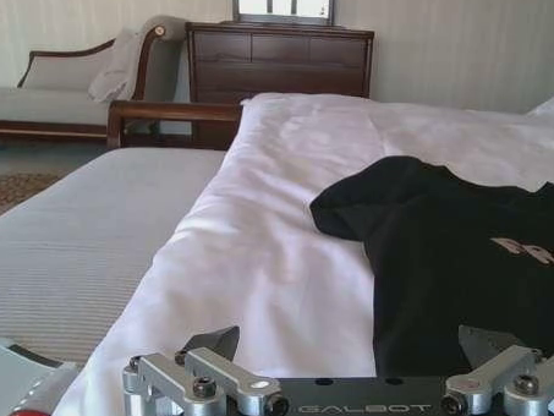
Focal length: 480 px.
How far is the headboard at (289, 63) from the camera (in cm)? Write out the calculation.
True size ~ 112.6 cm
Endpoints: (190, 63), (369, 63)
Size in the image = 369 - 190 = 179 px
Distance = focal length * true size / size in the image = 480 * 112.6 / 179 = 301.9 cm
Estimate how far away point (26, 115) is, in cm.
287.1
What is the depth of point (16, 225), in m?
0.938
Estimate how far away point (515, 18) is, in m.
3.435
